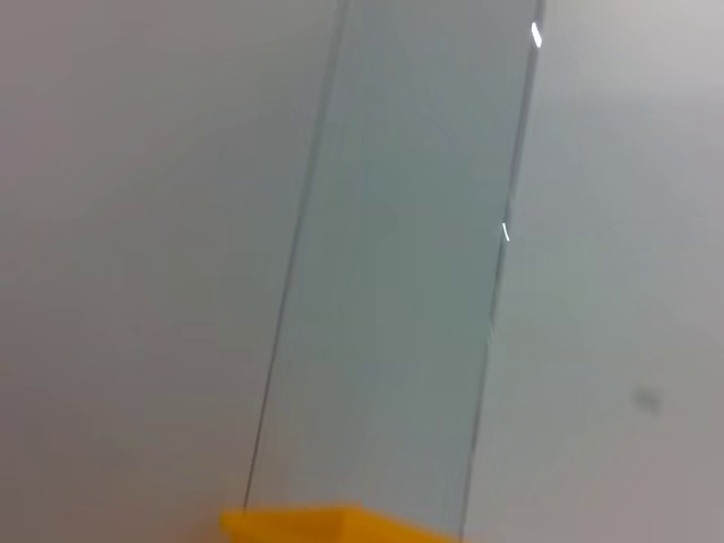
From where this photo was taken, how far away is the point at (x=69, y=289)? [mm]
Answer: 431 mm
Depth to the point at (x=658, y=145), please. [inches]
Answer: 34.0 in
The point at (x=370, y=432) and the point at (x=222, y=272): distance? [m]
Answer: 0.267 m
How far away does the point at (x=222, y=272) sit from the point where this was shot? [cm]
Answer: 53.0 cm
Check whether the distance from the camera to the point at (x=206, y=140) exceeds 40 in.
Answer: no
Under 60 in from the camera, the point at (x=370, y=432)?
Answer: yes
